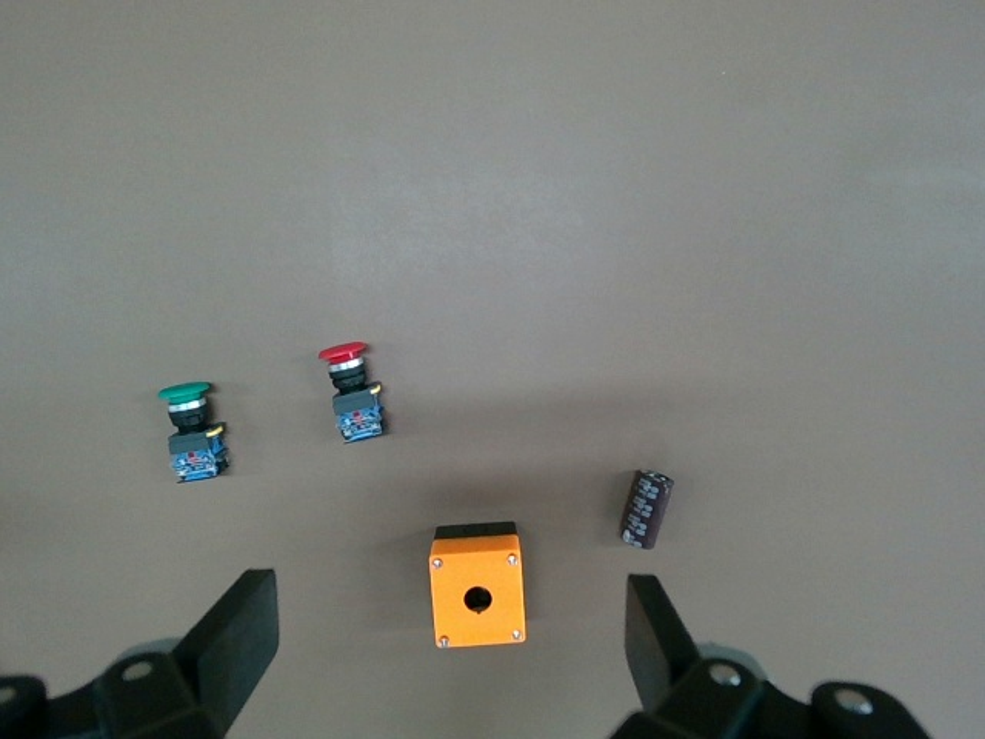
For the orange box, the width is 7 cm.
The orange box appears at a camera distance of 47 cm.
